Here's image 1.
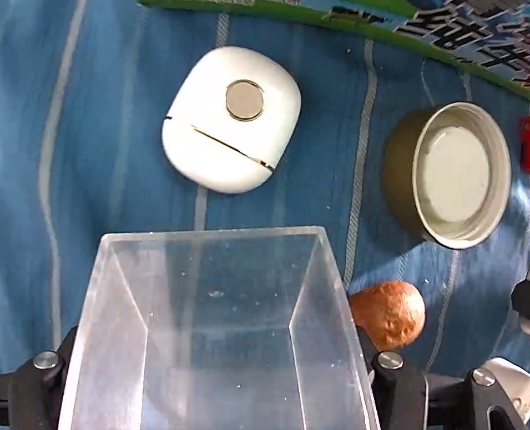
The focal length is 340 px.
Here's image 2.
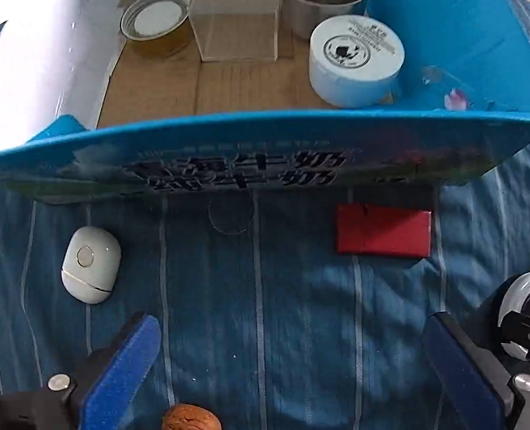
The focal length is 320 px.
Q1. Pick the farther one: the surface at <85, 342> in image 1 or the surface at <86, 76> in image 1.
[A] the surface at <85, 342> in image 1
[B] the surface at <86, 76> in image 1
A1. [B]

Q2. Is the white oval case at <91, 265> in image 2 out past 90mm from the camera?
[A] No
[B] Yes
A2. [B]

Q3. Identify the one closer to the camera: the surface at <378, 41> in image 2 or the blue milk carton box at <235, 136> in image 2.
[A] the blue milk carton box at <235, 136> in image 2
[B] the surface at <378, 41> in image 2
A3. [A]

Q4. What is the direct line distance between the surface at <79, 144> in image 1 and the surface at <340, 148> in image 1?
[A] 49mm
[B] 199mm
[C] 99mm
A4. [C]

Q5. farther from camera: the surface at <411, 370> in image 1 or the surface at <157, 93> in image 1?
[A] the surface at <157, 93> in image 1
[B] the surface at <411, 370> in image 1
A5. [A]

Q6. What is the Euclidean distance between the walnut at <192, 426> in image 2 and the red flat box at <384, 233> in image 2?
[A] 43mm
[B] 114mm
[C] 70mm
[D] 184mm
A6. [D]

